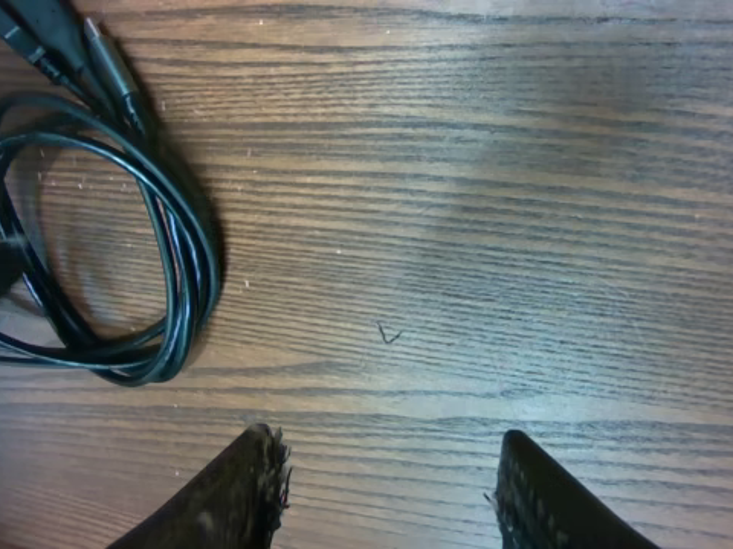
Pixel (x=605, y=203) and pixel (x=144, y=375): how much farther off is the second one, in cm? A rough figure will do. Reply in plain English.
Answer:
About 8 cm further away.
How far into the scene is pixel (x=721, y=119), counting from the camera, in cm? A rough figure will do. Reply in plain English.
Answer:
Somewhere near 12 cm.
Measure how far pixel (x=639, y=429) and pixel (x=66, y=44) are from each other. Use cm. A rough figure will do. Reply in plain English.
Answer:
Looks like 23 cm.
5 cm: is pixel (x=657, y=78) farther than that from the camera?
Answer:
Yes.
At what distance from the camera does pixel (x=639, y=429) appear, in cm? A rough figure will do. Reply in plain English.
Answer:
Depth: 16 cm.
